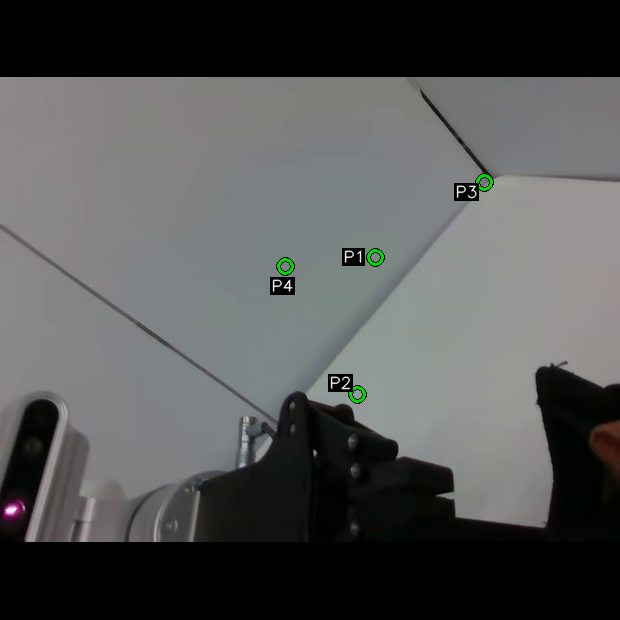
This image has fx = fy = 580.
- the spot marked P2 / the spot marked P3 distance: 30.2 cm
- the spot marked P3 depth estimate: 70.4 cm
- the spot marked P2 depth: 61.0 cm
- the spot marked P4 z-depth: 65.4 cm
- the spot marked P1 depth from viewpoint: 69.0 cm
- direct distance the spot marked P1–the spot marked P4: 11.2 cm
